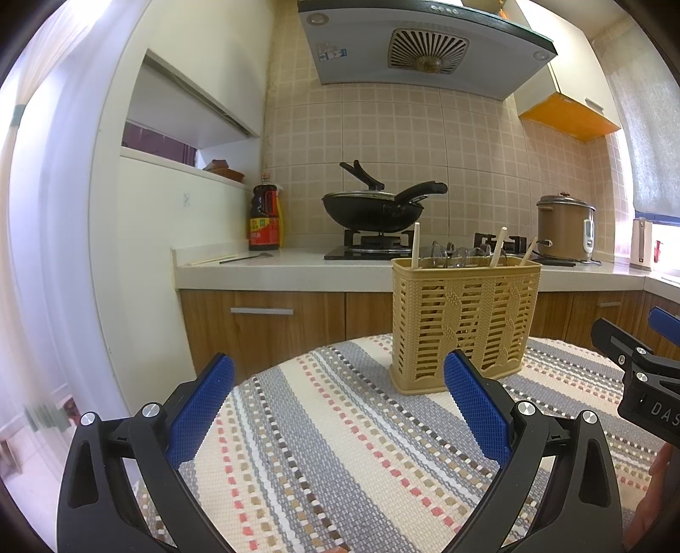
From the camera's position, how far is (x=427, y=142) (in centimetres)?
95.9

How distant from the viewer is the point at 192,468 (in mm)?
155

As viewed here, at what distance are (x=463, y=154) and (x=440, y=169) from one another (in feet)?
0.464

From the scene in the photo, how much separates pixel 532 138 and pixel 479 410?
1435mm

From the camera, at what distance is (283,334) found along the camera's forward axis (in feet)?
1.775

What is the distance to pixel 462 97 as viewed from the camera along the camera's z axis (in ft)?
2.922

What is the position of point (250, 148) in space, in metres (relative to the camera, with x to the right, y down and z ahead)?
(-0.387, -0.578, 0.985)

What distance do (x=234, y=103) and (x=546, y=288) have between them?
1.088 metres

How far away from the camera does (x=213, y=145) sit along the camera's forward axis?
98.6 cm

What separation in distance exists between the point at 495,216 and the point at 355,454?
3.729ft

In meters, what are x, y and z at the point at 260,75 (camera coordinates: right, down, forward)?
(-0.351, -0.915, 0.858)

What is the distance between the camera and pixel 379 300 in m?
0.511

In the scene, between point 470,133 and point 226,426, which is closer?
point 226,426

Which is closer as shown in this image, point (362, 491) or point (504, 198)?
point (362, 491)

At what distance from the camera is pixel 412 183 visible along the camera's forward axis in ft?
3.284

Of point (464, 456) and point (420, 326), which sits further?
point (420, 326)

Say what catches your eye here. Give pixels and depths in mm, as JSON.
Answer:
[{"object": "dark sauce bottle", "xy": [264, 219], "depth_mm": 882}]

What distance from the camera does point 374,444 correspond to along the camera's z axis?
7.98 inches
